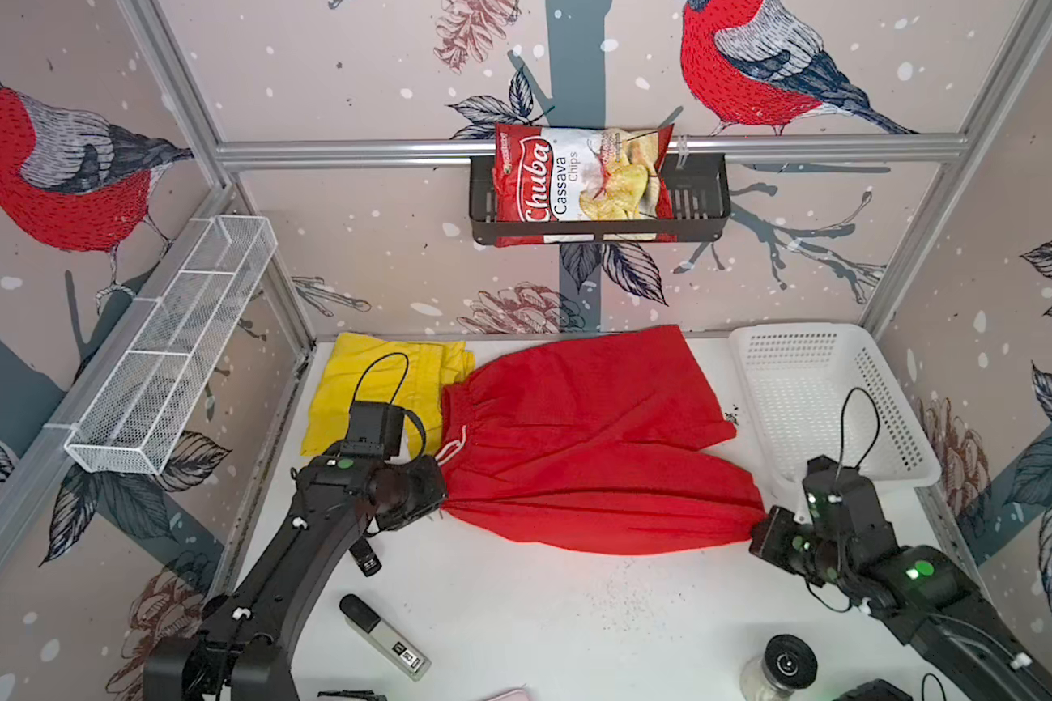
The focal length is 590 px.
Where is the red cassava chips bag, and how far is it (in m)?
(543, 175), 0.909 m
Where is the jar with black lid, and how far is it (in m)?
(785, 664), 0.713 m
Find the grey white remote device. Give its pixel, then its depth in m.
(406, 656), 0.798 m
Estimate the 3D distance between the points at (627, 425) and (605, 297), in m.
0.299
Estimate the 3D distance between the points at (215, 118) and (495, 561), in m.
0.826
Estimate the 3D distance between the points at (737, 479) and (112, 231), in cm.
95.1
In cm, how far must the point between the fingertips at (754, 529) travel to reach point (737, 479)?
13.7
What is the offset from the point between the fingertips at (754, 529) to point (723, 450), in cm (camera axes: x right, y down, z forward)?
2.8, -8.2, 24.6
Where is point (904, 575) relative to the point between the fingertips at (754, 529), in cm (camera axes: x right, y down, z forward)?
4.7, -2.3, -26.8
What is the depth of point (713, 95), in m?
0.933
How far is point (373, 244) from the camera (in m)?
1.101
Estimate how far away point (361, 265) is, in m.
1.163
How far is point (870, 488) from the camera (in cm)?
59.4
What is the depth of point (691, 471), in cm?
92.3
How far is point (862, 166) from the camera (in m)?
1.026
